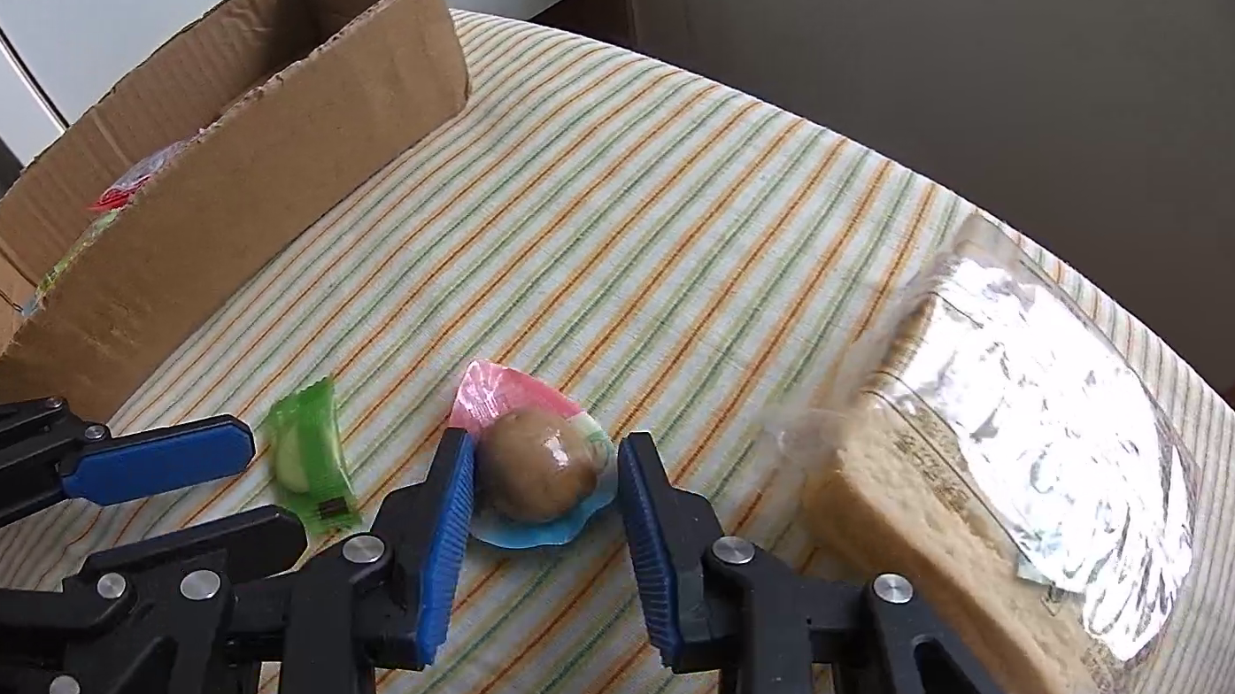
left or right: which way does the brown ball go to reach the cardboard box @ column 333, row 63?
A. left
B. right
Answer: A
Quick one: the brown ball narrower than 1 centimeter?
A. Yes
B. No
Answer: B
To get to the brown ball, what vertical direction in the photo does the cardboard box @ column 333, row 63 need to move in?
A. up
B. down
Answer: B
